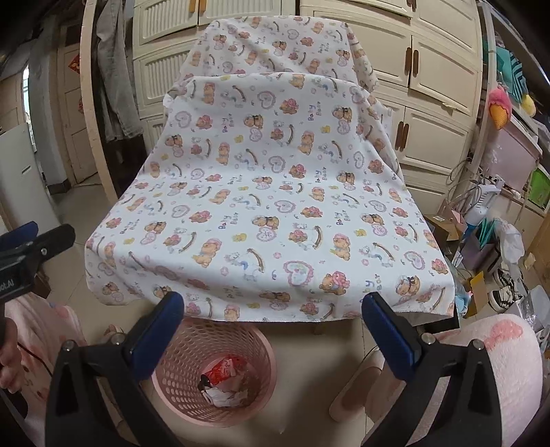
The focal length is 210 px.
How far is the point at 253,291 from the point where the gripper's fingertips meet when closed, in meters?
0.11

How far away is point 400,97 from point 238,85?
0.57 metres

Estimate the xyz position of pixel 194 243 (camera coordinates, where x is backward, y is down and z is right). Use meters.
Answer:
(-0.257, 0.014, -0.102)

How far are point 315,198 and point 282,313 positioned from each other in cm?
19.0

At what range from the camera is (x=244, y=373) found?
46.8 cm

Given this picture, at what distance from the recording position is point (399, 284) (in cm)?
21.2

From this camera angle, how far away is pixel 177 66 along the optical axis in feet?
1.52

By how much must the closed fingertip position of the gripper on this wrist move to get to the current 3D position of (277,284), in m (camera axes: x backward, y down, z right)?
(-0.093, 0.020, 0.004)

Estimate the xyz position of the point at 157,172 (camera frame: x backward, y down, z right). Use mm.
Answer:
(-413, -136, -263)

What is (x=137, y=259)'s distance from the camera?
237mm

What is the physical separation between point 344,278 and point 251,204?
18.2 cm

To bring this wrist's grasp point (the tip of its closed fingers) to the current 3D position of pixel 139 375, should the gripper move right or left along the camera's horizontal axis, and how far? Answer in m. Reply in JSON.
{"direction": "left", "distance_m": 0.049}

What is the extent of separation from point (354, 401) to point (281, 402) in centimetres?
19.5

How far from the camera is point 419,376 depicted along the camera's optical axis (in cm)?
4.6

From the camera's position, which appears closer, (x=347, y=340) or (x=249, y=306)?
(x=249, y=306)

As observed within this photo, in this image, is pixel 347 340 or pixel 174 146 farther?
pixel 347 340

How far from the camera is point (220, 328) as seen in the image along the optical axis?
42.8 cm

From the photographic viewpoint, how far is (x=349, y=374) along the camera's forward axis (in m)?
0.46

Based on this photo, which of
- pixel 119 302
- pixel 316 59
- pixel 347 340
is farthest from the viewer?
pixel 347 340

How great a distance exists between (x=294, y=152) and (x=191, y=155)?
21.0 centimetres

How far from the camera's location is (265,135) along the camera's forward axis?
367 mm

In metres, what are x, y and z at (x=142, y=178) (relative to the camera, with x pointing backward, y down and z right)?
(-0.409, -0.125, -0.304)

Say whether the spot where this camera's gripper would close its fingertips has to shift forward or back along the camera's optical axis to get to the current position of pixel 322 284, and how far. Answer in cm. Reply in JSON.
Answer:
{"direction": "forward", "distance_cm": 8.8}

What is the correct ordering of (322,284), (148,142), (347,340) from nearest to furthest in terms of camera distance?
1. (322,284)
2. (347,340)
3. (148,142)

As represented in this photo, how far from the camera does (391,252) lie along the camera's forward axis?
24.8cm

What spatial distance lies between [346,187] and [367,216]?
9.6 centimetres

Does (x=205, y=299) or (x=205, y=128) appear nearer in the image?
(x=205, y=299)
